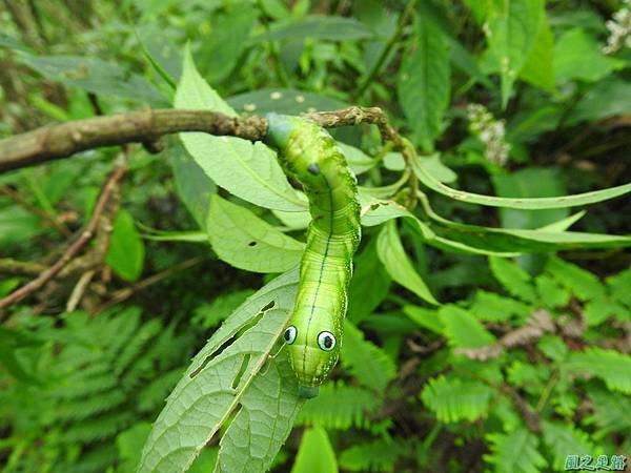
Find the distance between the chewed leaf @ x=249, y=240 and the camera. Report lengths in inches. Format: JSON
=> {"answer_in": 6.2}
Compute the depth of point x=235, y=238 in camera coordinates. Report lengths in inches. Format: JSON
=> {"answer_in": 6.2}
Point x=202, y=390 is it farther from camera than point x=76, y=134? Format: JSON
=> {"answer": true}
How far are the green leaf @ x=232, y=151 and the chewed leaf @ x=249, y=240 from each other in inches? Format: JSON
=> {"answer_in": 0.9}
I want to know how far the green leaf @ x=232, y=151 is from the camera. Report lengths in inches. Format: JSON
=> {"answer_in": 6.3}
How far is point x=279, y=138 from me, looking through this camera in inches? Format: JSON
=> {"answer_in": 4.8}
